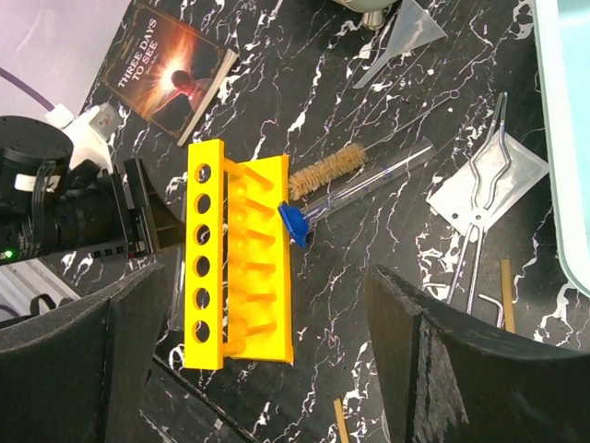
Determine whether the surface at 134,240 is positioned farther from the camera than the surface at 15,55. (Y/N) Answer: N
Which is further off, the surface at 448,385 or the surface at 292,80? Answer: The surface at 292,80
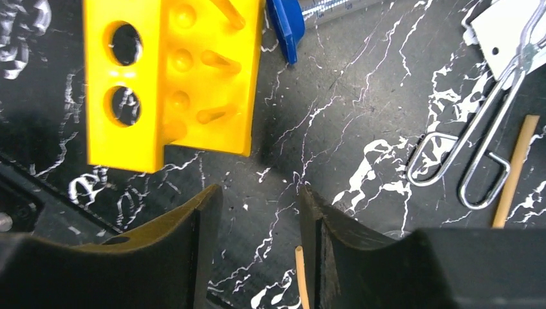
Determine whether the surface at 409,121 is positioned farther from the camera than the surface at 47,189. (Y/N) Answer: N
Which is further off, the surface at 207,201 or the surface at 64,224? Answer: The surface at 64,224
